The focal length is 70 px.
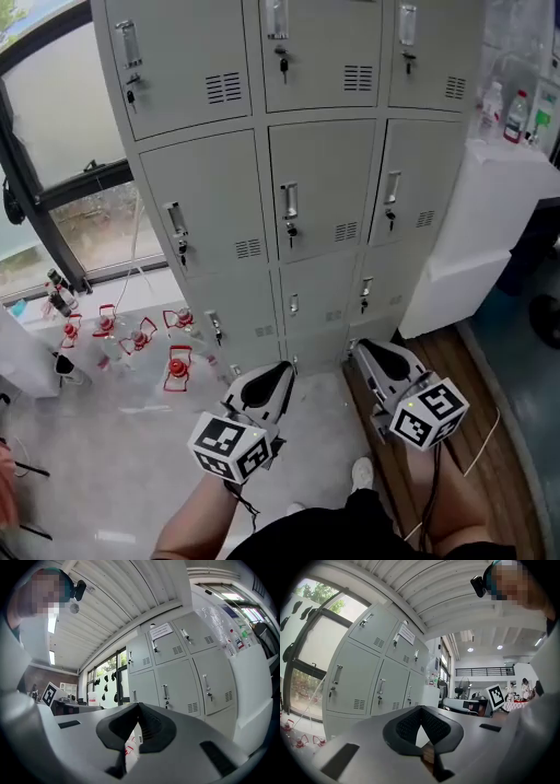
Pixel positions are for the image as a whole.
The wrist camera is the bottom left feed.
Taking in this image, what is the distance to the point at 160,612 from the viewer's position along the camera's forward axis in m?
1.165

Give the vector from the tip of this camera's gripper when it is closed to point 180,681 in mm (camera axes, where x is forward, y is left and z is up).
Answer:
(326, -302, -33)

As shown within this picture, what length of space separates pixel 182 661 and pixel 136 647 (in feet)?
1.624

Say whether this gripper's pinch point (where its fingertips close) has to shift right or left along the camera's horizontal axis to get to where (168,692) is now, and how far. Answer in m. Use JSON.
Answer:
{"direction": "right", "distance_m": 0.226}

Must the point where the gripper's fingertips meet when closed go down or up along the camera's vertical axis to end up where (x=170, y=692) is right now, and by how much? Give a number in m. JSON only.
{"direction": "down", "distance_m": 0.117}

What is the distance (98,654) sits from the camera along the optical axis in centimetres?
224.6

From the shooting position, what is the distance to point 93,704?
134.8cm

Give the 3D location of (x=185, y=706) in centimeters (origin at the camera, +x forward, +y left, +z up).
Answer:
(37.1, -32.3, -25.8)

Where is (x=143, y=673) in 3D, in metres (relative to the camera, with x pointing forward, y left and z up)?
(0.608, -0.034, -0.036)

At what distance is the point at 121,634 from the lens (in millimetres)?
1640

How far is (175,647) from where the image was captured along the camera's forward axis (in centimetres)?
50.0

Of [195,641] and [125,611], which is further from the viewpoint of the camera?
[125,611]

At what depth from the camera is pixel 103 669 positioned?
8.112ft

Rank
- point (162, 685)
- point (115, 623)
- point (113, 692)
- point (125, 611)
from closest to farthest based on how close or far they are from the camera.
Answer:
point (162, 685), point (125, 611), point (115, 623), point (113, 692)

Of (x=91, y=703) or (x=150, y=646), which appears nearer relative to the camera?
(x=150, y=646)

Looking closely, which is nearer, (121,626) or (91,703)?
(91,703)

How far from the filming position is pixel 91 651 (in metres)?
2.269

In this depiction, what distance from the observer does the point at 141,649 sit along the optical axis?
682mm

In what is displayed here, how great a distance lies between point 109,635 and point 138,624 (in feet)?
3.198

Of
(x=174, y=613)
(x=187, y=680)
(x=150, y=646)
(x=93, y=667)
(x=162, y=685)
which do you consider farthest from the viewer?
(x=93, y=667)

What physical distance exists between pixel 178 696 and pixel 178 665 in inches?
9.28

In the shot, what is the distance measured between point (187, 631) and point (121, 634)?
1.636m

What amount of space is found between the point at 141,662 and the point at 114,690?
1601 mm

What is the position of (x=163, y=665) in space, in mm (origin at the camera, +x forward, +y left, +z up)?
(525, -197, 33)

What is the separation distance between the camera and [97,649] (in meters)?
2.185

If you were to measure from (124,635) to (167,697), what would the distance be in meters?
1.785

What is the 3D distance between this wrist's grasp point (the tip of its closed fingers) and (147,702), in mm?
480
